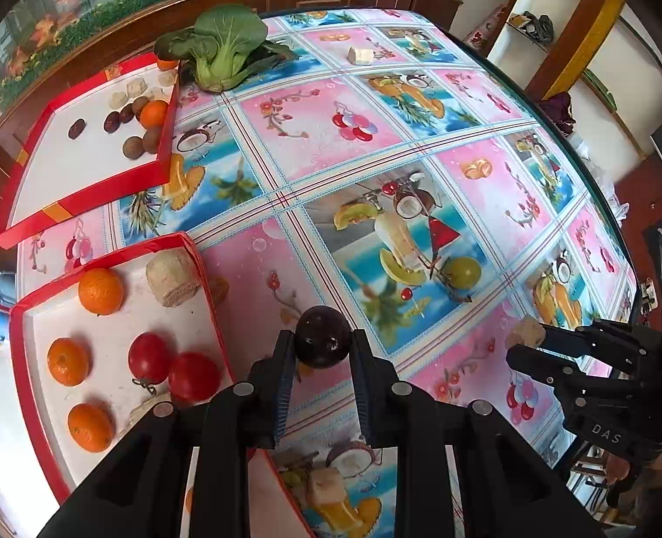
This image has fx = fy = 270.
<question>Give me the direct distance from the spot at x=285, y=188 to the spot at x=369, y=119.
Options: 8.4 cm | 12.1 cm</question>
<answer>12.1 cm</answer>
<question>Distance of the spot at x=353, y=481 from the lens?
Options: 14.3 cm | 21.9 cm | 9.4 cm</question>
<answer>14.3 cm</answer>
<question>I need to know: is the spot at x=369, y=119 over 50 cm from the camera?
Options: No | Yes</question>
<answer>No</answer>
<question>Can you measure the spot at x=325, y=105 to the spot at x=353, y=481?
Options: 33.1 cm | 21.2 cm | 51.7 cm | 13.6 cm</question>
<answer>33.1 cm</answer>
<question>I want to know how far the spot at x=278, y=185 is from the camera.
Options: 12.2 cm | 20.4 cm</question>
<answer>20.4 cm</answer>
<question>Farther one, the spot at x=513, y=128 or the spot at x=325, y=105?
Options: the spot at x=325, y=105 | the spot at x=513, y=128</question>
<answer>the spot at x=513, y=128</answer>
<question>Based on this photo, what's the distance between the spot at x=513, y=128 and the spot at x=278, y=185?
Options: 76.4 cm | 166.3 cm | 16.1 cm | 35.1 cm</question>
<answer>35.1 cm</answer>
